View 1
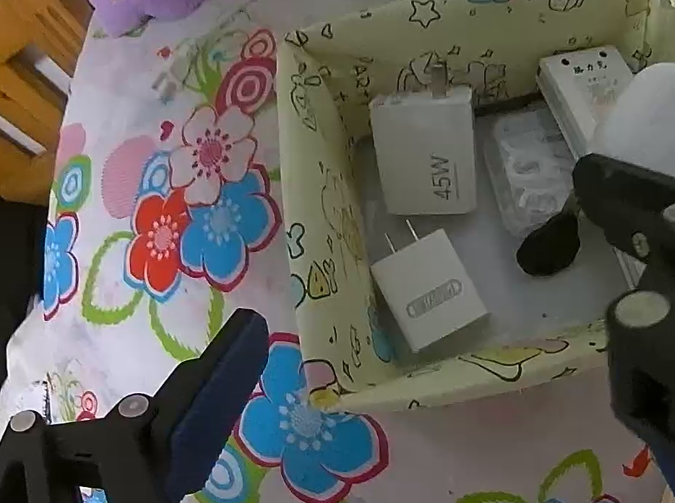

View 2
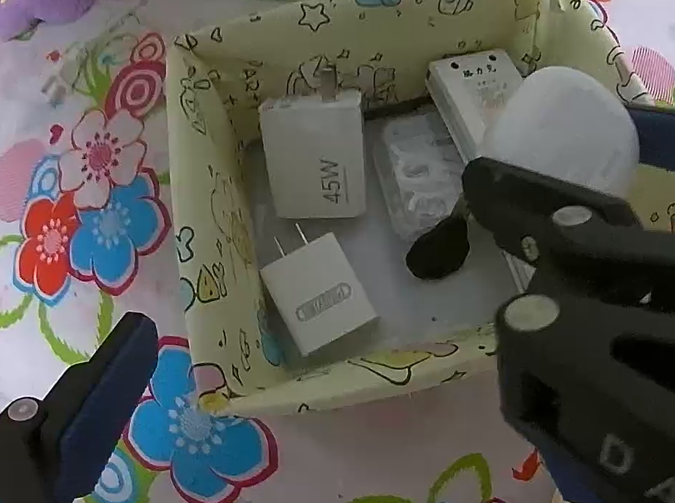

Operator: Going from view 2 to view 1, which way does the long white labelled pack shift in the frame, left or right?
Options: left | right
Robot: right
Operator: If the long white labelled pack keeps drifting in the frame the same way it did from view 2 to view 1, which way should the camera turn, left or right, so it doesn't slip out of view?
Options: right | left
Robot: right
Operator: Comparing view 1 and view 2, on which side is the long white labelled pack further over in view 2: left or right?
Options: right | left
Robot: left
